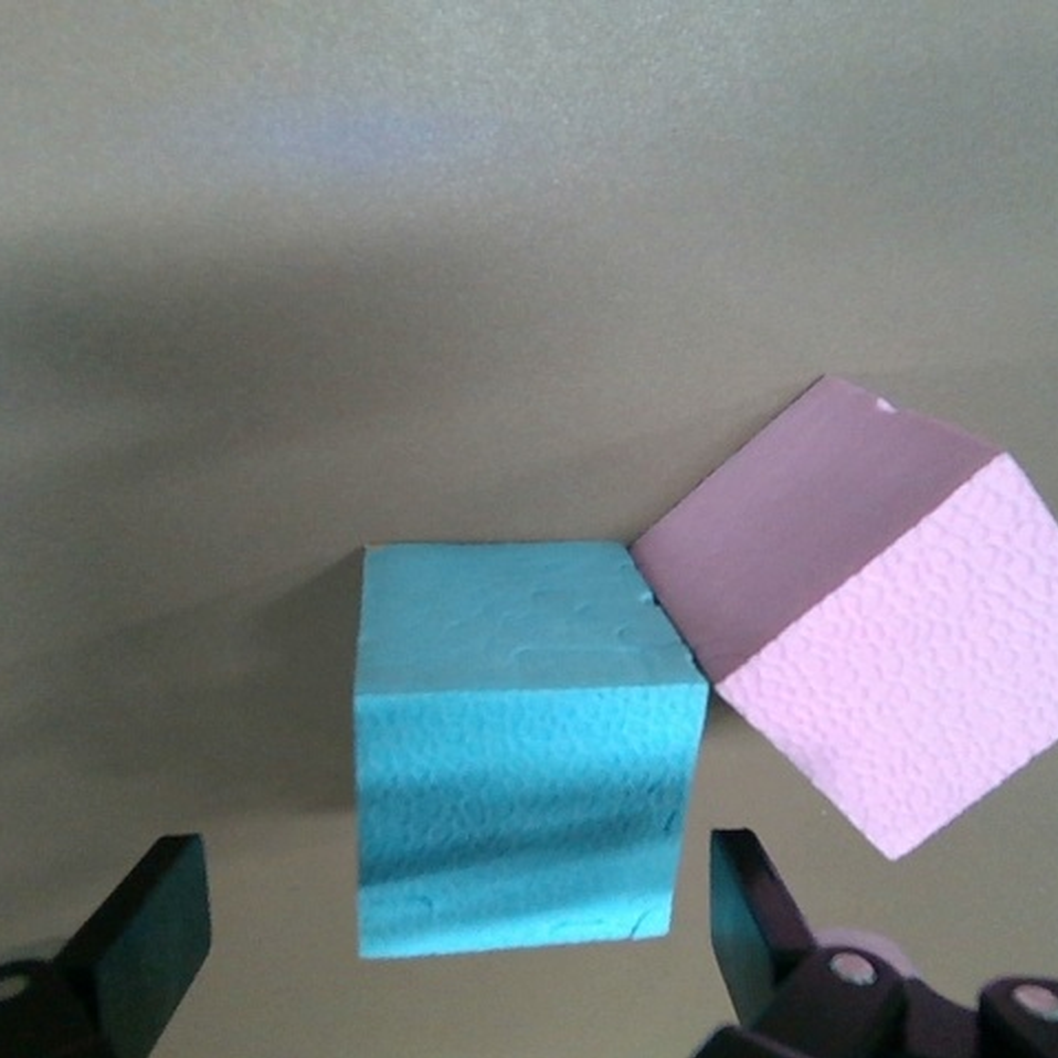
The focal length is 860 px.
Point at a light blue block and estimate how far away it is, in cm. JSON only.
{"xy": [529, 690], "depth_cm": 14.0}
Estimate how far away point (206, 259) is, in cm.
16.1
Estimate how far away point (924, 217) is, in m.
0.176
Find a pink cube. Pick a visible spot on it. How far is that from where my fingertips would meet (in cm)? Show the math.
Where the fingertips would meet: pixel (461, 845), depth ≈ 16.4 cm
Pink cube: pixel (869, 579), depth ≈ 13.6 cm
Forward = object depth − fingertip depth = 13.6 − 16.4 = -2.8 cm
Right of the fingertips ≈ 6.7 cm
Down from the fingertips ≈ -5.2 cm
Distance = √(forward² + right² + down²) = √((-2.8)² + 6.7² + (-5.2)²) = 8.9 cm
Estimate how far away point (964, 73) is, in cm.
16.6
